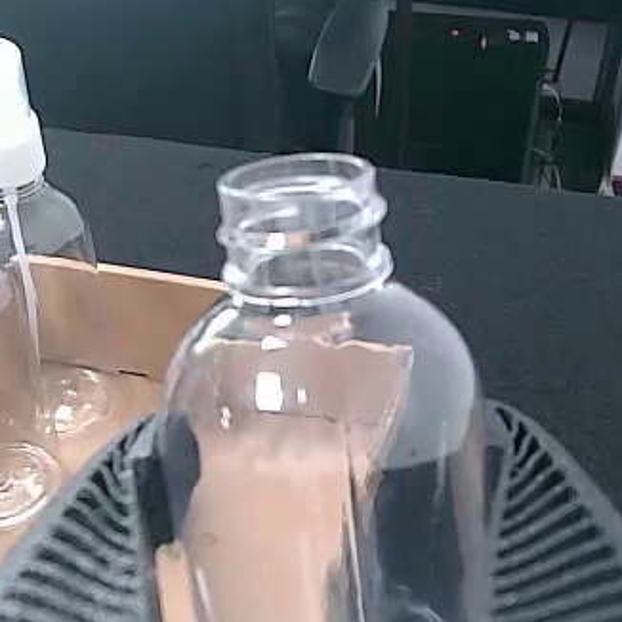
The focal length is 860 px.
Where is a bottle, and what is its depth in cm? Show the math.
Location: (325, 388)
Endpoints: (200, 454), (482, 446)
Apparent span = √((482 − 200)² + (454 − 446)²) = 282 px
Actual span ≈ 3.7 cm
Distance from the camera = focal length × actual span ÷ apparent span = 860 × 3.7 ÷ 282 = 11.3 cm
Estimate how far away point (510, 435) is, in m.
0.117
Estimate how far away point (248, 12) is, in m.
0.763
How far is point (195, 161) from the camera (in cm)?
49.7
